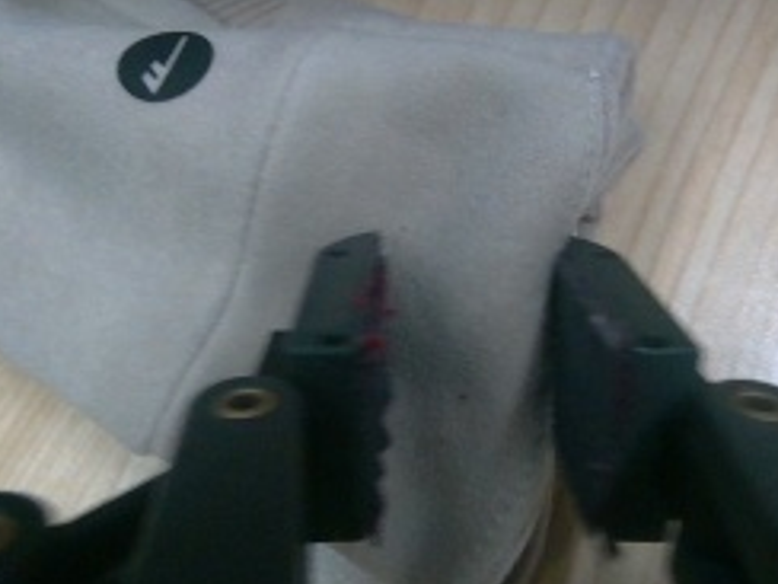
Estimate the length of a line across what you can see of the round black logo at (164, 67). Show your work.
True size ≈ 1.6 cm
Opposite edges: (119, 67), (208, 67)
Apparent size = 208 − 119 = 89 px
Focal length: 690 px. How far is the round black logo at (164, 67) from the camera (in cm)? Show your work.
Distance from the camera = focal length × true size ÷ apparent size = 690 × 1.6 ÷ 89 = 12.4 cm
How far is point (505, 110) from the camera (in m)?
0.102
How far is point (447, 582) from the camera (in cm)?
9.0
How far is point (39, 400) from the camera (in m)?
0.125
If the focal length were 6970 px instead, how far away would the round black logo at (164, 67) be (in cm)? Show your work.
Distance from the camera = focal length × true size ÷ apparent size = 6970 × 1.6 ÷ 89 = 125.3 cm
